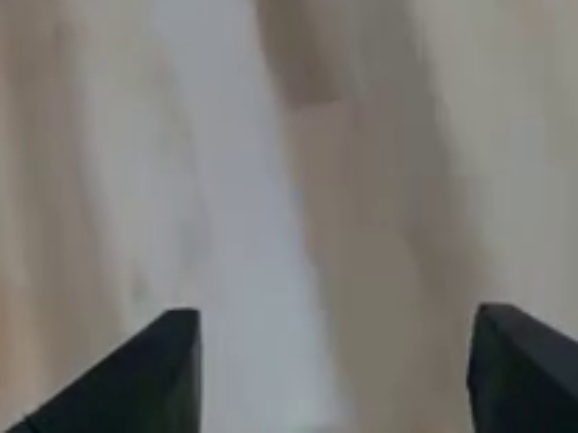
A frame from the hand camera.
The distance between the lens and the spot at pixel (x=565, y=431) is 3.2 in.
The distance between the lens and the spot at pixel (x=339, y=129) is 17.6 in.
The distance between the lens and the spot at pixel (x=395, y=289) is 16.9 in.
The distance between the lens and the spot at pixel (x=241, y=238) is 16.7 in.
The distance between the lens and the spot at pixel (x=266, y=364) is 16.2 in.
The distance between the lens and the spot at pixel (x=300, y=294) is 16.6 in.
